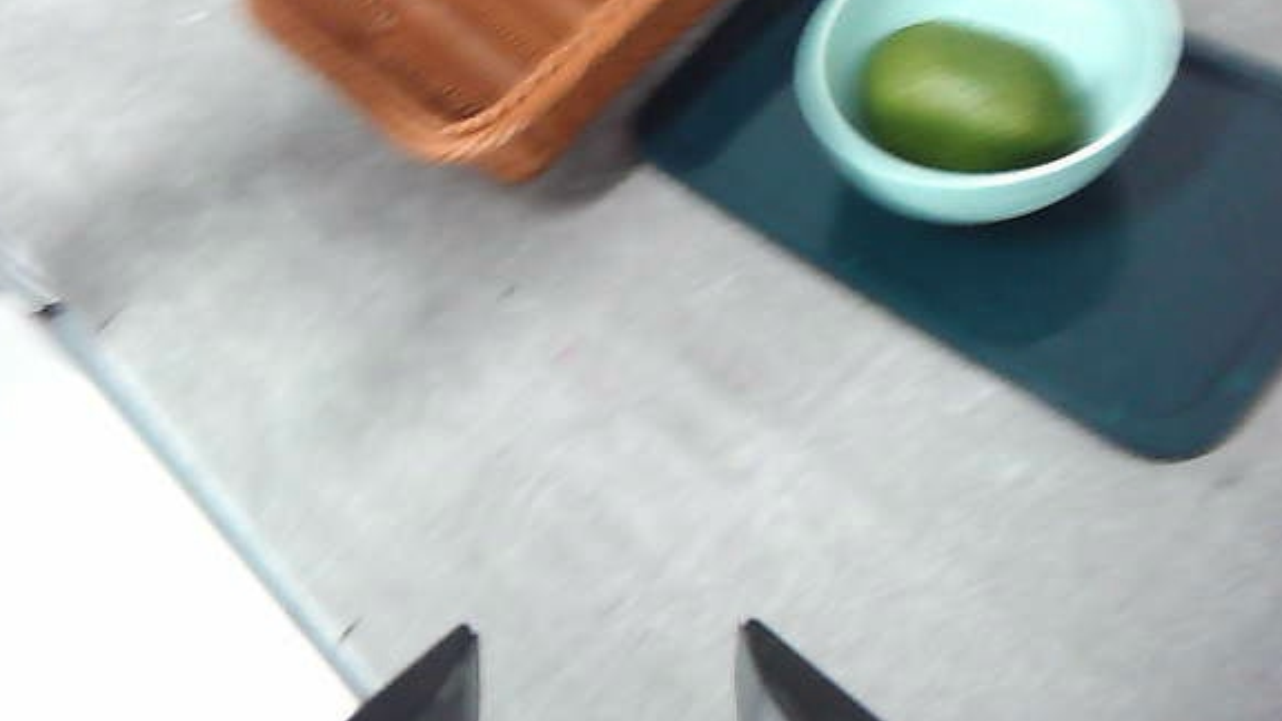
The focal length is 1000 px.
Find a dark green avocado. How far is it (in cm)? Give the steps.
Position in the image: (964, 94)
Edge pixels: (858, 89), (1082, 108)
Size in pixels = √((1082 − 858)² + (108 − 89)²) = 225 px
Real size ≈ 7.8 cm
Depth = focal length × real size / size in pixels = 1000 × 7.8 / 225 = 34.7 cm
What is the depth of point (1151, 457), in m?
0.34
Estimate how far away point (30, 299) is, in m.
0.52
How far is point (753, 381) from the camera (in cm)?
38.8
